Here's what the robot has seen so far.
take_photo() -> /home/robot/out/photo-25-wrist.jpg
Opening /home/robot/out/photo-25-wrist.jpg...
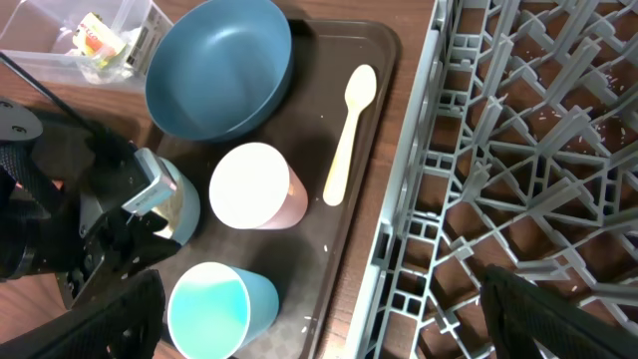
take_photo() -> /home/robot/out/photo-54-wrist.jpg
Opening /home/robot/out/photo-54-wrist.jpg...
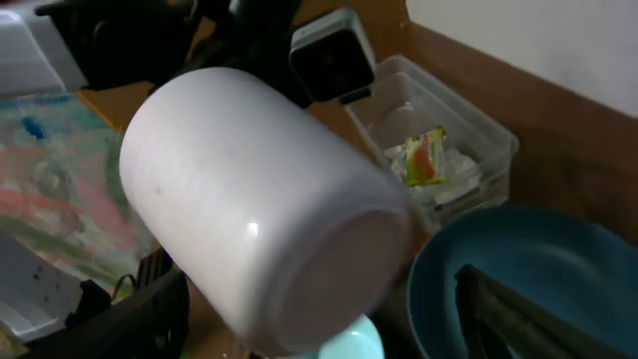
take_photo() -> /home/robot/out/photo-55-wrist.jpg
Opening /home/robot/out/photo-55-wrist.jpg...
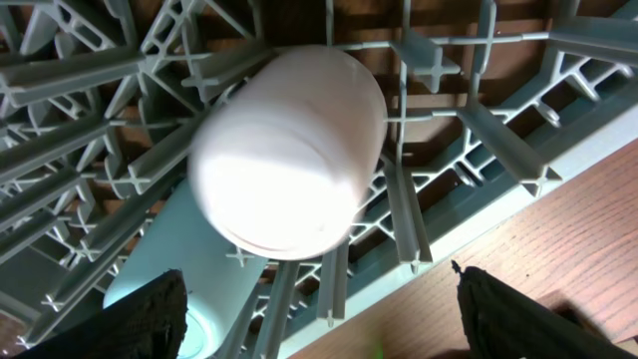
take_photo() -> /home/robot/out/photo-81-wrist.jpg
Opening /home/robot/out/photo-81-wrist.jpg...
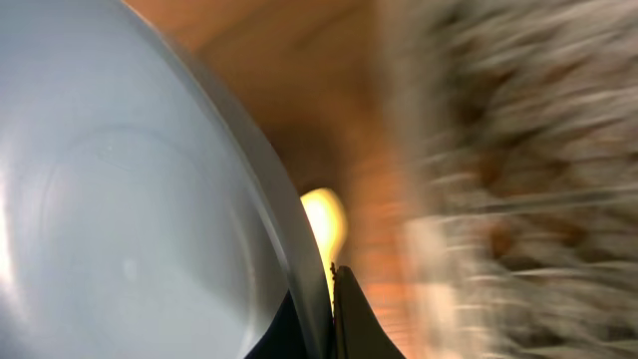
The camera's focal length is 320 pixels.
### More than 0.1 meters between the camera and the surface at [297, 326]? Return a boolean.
false

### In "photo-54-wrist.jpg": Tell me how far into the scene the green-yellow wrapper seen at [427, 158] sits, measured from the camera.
0.436 meters

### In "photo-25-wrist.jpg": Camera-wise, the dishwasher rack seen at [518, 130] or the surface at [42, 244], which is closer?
the surface at [42, 244]

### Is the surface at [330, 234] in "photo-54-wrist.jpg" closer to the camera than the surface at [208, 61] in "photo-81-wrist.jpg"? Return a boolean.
true

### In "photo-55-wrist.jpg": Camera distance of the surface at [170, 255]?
0.155 meters

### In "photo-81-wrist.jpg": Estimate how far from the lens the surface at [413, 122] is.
0.277 meters

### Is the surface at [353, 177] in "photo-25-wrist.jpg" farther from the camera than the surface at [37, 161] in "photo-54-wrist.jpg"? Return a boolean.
false

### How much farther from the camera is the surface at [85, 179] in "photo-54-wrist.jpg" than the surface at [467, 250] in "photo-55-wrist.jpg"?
0.663 meters

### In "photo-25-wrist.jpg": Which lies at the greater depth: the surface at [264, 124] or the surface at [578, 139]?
the surface at [264, 124]

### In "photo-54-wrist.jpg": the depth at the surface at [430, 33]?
0.763 meters

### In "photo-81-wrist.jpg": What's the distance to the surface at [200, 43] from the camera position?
0.315 meters

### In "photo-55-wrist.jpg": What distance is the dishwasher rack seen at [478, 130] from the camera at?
0.154 meters

